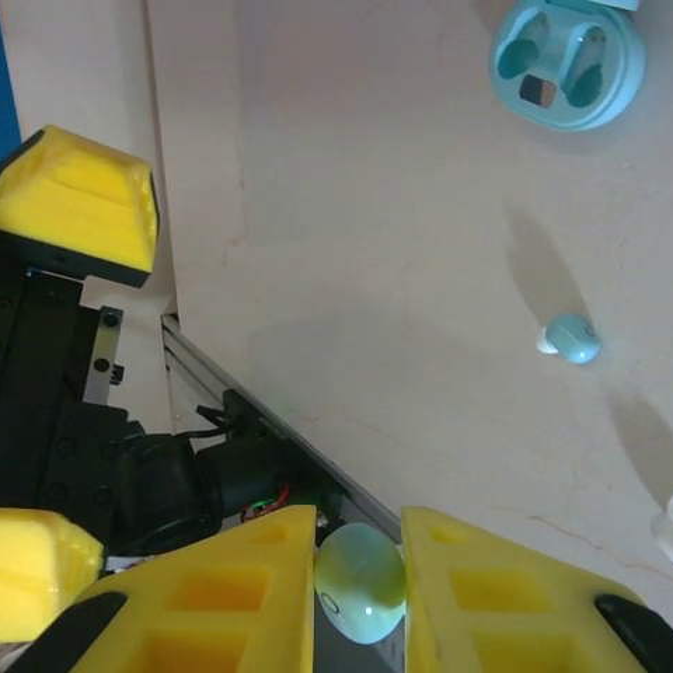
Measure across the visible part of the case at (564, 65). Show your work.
Actual span ≈ 5.7 cm
Edge pixels: (490, 65), (644, 65)
Apparent span = 644 - 490 = 154 px
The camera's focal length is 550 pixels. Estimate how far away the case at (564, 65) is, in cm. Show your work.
Depth = focal length · actual span / apparent span = 550 · 5.7 / 154 = 20.4 cm
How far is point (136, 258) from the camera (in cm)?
20.1
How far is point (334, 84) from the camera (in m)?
0.325
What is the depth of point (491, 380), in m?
0.270
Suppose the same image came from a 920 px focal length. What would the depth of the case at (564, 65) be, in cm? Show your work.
Depth = focal length · actual span / apparent span = 920 · 5.7 / 154 = 34.1 cm
